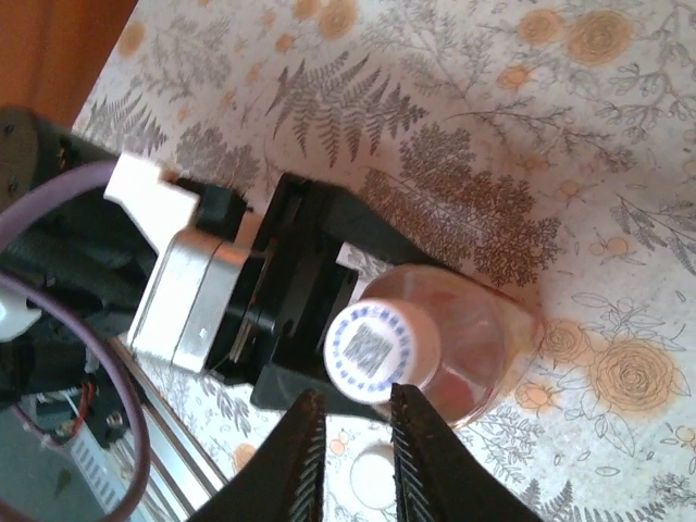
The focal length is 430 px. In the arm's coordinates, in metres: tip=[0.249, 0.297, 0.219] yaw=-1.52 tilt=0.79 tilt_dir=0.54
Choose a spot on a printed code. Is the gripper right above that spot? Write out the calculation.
Printed code: at (368, 348)
Where the gripper would land: (391, 397)
Gap right in the picture ~ -0.005 m
Gap up in the picture ~ 0.013 m
Picture right, in the arm's axes = (cos(yaw), sin(yaw)) = (cos(-1.52), sin(-1.52)) = (0.051, -0.999)
Picture up, in the arm's axes = (-sin(yaw), cos(yaw)) = (0.999, 0.051)
Move = gap right * picture right + gap up * picture up = -0.005 * (0.051, -0.999) + 0.013 * (0.999, 0.051) = (0.013, 0.006) m
New position = tip + move = (0.249, 0.297) + (0.013, 0.006) = (0.262, 0.303) m
Distance to move = sqrt(0.013**2 + 0.006**2) = 0.014 m
Lined up (within 0.02 m)? 0.014 < 0.02, so yes
